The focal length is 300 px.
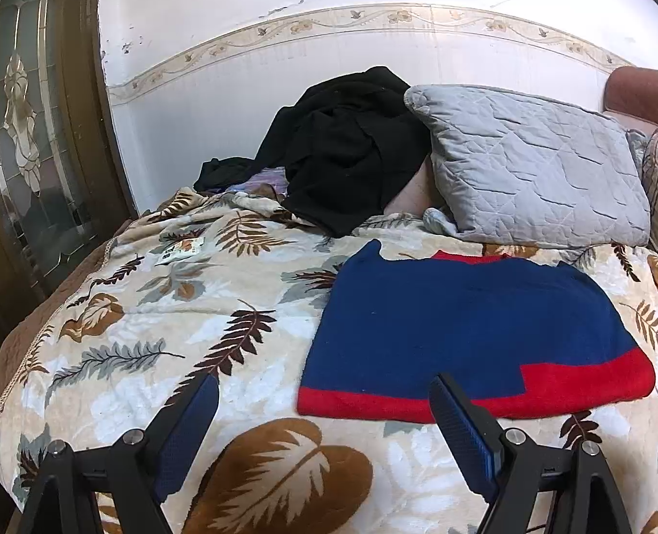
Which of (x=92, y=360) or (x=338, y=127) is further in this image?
(x=338, y=127)

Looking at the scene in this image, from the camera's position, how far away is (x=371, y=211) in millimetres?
593

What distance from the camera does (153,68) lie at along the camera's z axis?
0.82 m

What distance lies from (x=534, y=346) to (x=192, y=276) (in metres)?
0.49

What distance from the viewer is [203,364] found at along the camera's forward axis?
0.30m

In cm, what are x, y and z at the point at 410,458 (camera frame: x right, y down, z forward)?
(6.7, 15.2, 19.6)

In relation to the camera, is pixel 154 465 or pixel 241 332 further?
pixel 241 332

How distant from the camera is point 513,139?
1.476 feet

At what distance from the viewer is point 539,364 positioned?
8.83 inches

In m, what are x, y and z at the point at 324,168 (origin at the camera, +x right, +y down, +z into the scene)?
(-0.009, -0.201, 0.583)

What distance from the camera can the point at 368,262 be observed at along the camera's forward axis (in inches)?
15.62

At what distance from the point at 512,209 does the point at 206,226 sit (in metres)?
0.60

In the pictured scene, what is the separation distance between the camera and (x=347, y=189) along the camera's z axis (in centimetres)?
57.3

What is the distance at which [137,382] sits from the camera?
0.27 meters

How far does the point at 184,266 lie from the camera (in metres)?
0.48

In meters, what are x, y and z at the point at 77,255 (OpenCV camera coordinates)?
(-0.922, -0.069, 0.804)

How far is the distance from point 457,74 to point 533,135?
1.315 ft

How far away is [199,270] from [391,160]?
42.2 cm

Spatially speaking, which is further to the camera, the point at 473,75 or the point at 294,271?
the point at 473,75

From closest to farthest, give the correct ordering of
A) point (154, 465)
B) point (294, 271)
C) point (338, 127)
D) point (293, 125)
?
point (154, 465) → point (294, 271) → point (338, 127) → point (293, 125)

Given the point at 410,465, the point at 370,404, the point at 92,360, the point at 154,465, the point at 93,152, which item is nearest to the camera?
the point at 154,465

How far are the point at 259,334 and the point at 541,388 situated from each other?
0.31 metres
